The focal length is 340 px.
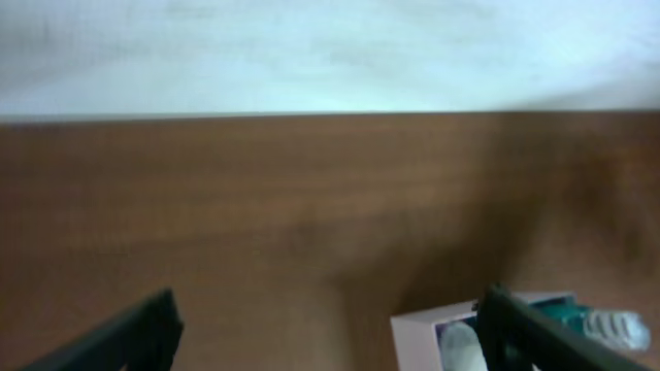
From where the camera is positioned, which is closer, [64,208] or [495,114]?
[64,208]

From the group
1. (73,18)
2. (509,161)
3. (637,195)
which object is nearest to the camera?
(73,18)

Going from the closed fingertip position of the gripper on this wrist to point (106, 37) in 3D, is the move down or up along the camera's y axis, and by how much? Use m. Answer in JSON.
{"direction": "up", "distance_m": 0.158}

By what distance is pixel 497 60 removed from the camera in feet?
1.35

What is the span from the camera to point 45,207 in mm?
346

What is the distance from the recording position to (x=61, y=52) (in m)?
0.28

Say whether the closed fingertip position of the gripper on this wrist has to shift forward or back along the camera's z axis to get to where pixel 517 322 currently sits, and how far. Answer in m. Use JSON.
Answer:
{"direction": "back", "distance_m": 0.021}

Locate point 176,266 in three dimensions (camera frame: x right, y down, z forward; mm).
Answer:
(-168, 88, 363)

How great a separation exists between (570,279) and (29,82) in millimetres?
711

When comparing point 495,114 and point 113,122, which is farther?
point 495,114

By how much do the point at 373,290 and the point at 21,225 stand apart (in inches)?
15.16

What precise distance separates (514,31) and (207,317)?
1.494 ft

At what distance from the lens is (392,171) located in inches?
18.62

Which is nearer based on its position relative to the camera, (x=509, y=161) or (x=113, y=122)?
(x=113, y=122)

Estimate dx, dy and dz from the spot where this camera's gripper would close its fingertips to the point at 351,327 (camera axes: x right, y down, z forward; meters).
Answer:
(0.024, 0.133, 0.298)

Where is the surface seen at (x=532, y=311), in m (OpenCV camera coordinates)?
(0.045, 0.028, 0.075)

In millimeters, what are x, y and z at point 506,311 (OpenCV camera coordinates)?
(42, 30, 79)

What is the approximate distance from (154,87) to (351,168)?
0.825 feet

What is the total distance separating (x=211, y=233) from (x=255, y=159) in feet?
0.35

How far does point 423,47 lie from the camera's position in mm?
365

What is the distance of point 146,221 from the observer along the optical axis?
14.50 inches

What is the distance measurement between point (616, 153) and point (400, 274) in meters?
0.51

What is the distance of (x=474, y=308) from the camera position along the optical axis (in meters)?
0.37

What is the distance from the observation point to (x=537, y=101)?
1.823 feet

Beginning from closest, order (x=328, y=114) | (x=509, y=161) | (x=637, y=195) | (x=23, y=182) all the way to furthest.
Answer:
(x=23, y=182) → (x=328, y=114) → (x=509, y=161) → (x=637, y=195)

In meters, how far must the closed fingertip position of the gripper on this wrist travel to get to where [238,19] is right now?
0.27

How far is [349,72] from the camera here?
15.29 inches
